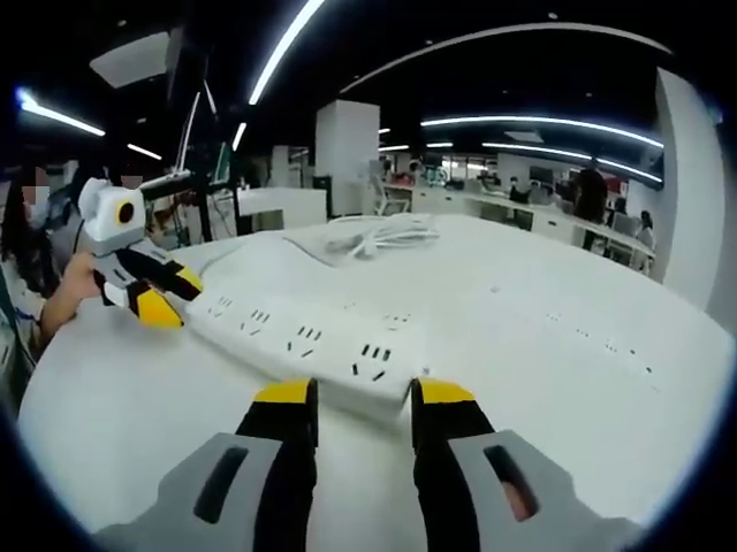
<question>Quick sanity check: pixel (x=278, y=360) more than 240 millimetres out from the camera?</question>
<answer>nope</answer>
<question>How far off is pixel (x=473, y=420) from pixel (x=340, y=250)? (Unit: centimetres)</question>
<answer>35.0 centimetres</answer>
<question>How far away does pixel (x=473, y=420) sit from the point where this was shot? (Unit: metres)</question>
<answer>0.069 metres</answer>
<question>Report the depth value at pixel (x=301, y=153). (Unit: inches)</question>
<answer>184.7 inches</answer>
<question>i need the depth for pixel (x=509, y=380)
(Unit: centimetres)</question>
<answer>14.4 centimetres</answer>
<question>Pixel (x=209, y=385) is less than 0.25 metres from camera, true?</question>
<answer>yep</answer>
